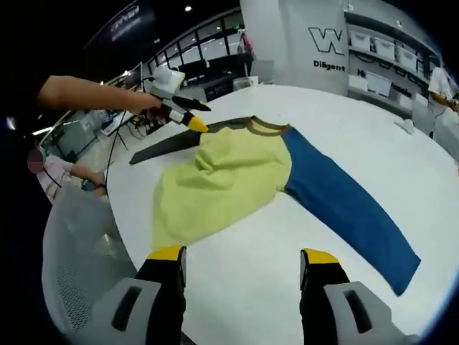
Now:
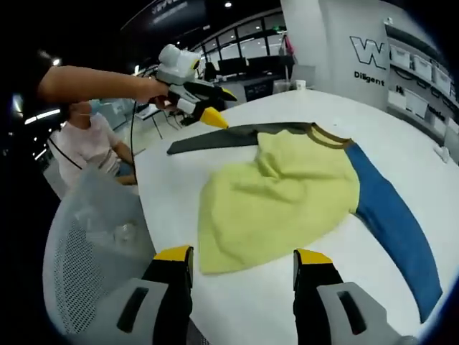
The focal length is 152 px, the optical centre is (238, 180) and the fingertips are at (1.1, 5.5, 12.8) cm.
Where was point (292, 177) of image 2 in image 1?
[225, 167]
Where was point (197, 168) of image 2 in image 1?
[153, 172]
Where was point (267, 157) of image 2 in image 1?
[201, 153]
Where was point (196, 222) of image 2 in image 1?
[151, 216]
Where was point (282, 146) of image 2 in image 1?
[218, 142]
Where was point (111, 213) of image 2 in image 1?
[90, 222]
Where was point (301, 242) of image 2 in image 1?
[231, 220]
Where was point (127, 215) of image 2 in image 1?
[101, 221]
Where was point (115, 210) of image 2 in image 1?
[93, 219]
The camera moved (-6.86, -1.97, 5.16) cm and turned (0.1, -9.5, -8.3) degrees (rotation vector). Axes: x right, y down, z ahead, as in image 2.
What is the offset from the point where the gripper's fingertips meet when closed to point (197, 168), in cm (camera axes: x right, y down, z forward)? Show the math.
In image 1: (153, 172)
Lens distortion: too large to triangulate
Estimated depth ≈ 35.1 cm
Right of the camera ≈ -9.6 cm
Down from the camera ≈ -2.7 cm
Offset = (right, down, depth) - fingertips = (-9.6, -2.7, 35.1) - (1.1, 5.5, 12.8) = (-10.7, -8.2, 22.3) cm
Would closing now pinch that exact spot? no
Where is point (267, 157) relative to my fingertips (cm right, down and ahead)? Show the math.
In image 1: (201, 153)
Lens distortion: small
Corrected for the turn = (201, 153) rotated by (-0.1, 9.5, 8.3) degrees = (231, 151)
Parallax in x = 231 - 267 = -36 px
Pixels from centre = 231 - 238 = -7 px
Depth = (focal length × move right - pixels from centre × move ahead) / parallax = (152 × (-6.86) - (-7) × 5.16) / (-36) = (-1042.72 - (-36.12)) / (-36) = -1006.6 / (-36) = 28.0 cm
Right of the camera = (x - centre x) × depth / focal length = (267 - 238) × 28.0 / 152 = 5.3 cm
Down from the camera = (y - centre y) × depth / focal length = (157 - 180) × 28.0 / 152 = -4.2 cm
Offset = (right, down, depth) - fingertips = (5.3, -4.2, 28.0) - (1.1, 5.5, 12.8) = (4.2, -9.7, 15.2) cm
Would closing now pinch that exact spot? no
